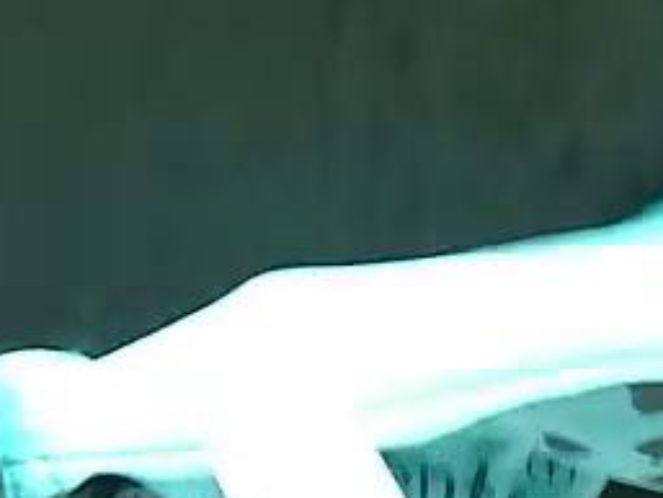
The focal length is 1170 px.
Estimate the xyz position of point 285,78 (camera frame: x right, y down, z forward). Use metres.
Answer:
(-0.011, -0.040, 0.281)

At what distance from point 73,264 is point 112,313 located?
15mm

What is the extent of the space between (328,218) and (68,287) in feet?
0.21

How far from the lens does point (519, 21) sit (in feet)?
0.95

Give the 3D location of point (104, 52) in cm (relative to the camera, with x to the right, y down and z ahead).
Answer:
(-5.3, -4.6, 27.3)

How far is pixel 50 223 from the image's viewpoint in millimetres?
272

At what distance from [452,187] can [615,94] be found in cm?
4.3

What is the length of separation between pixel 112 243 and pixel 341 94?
0.06 metres

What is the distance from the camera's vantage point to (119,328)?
0.900 feet

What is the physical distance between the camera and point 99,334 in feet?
0.90

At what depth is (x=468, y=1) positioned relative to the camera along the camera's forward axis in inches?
11.32

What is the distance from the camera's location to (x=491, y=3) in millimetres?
289

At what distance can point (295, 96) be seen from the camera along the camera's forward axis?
281mm

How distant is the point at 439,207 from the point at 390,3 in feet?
0.16

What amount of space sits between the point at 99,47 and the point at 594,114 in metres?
0.12

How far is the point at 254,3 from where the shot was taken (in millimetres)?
279

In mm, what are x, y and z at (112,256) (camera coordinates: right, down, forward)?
(-51, 2, 274)

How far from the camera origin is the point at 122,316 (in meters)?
0.27
